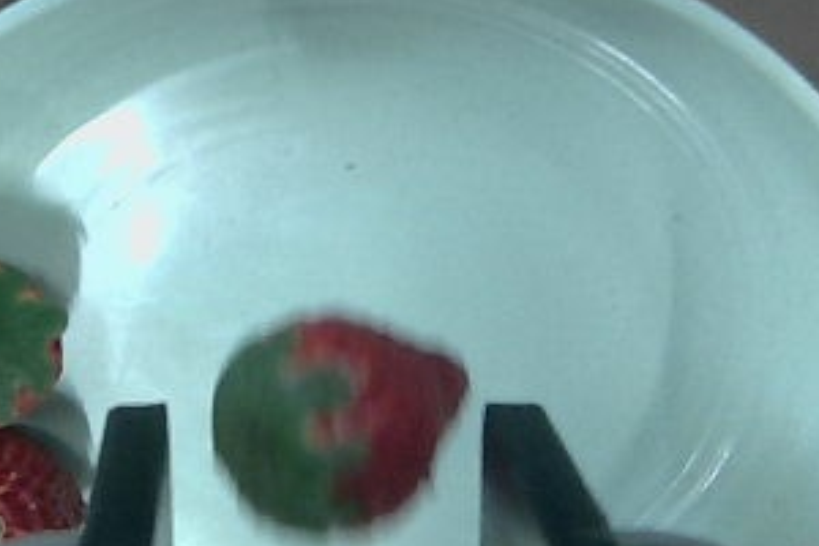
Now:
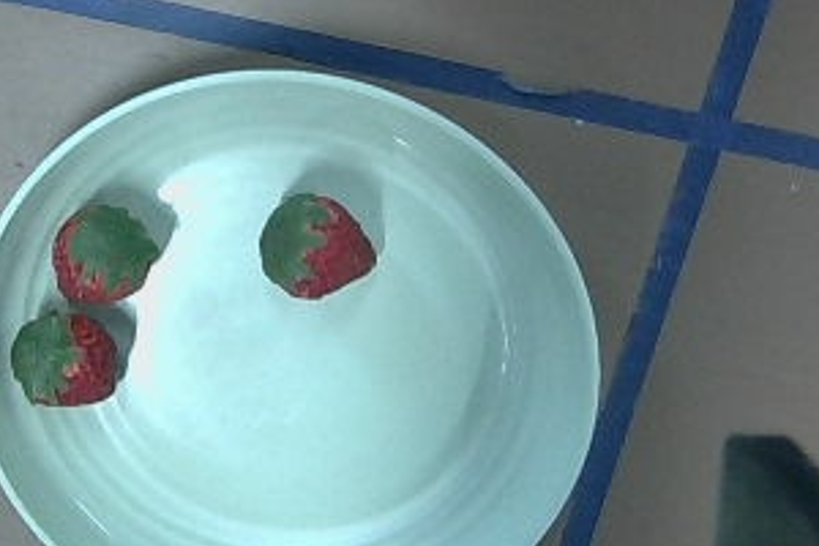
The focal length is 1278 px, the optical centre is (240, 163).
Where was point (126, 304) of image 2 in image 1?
[51, 392]
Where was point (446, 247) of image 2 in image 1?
[567, 138]
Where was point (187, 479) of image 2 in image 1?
out of view
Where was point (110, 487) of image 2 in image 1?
out of view
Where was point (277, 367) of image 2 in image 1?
hidden
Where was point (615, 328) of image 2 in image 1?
out of view
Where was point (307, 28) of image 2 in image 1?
out of view
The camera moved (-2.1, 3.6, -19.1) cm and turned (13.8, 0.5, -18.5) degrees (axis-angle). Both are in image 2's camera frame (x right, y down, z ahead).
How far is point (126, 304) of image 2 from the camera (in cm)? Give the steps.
Match in image 1: (51, 392)
Lens distortion: small
Without the rotation = (51, 392) rotated by (-13.8, -0.5, 18.5) degrees = (-93, 644)
Parallax in y = 644 - 304 = 340 px
Pixels from centre = 644 - 163 = 481 px
Depth = (focal length * move down - pixels from centre * move ahead) / parallax = (1278 * 3.6 - 481 * (-19.1)) / 340 = (4600.8 - (-9187.1)) / 340 = 13787.9 / 340 = 40.6 cm
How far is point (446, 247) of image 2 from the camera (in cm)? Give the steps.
Match in image 1: (567, 138)
Lens distortion: small
Without the rotation = (567, 138) rotated by (-13.8, -0.5, 18.5) degrees = (507, 553)
Parallax in y = 553 - 247 = 306 px
Pixels from centre = 553 - 163 = 390 px
Depth = (focal length * move down - pixels from centre * move ahead) / parallax = (1278 * 3.6 - 390 * (-19.1)) / 306 = (4600.8 - (-7449)) / 306 = 12049.8 / 306 = 39.4 cm
